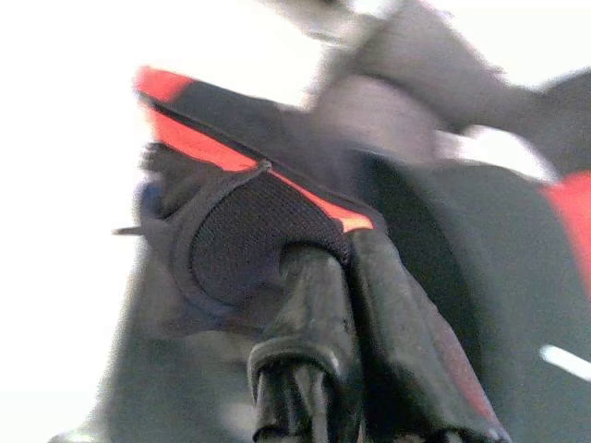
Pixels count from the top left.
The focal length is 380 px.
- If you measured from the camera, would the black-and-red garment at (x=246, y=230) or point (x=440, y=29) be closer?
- the black-and-red garment at (x=246, y=230)
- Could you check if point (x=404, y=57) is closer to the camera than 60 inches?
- yep
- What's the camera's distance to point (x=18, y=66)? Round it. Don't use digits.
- thirty-two inches
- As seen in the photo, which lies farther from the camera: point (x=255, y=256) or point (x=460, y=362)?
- point (x=255, y=256)
